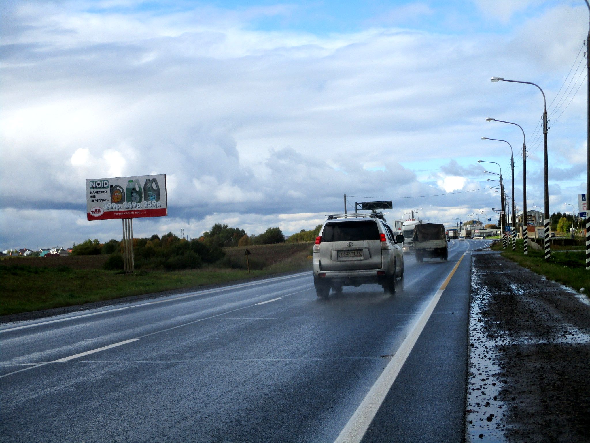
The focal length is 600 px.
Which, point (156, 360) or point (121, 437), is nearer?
point (121, 437)

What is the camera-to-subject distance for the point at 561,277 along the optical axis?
64.8ft

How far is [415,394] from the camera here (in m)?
5.93

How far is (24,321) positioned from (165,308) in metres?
3.54

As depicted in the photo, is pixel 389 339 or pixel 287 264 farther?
pixel 287 264

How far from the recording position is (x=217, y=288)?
25188 mm

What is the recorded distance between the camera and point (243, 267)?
60.8 metres

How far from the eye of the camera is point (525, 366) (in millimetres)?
6895

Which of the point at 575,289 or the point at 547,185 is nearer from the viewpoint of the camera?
the point at 575,289

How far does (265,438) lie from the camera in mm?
4680

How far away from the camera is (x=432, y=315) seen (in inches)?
478

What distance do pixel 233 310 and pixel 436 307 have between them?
4.83 m

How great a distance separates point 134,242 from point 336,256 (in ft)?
184

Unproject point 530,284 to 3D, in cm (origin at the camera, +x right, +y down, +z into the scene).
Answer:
(727, 195, 1844)

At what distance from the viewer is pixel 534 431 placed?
15.0ft

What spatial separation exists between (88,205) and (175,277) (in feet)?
33.8

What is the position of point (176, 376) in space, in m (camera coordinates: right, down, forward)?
(-1.38, 1.81, 6.98)

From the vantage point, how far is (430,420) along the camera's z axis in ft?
16.5

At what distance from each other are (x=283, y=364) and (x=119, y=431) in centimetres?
285

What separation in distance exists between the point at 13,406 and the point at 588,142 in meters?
23.7

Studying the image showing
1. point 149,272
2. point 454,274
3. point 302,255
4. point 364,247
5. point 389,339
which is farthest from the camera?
point 302,255

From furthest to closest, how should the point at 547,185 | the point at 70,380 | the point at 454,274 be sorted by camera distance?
1. the point at 547,185
2. the point at 454,274
3. the point at 70,380

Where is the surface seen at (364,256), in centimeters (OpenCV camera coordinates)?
(186, 93, 1609)
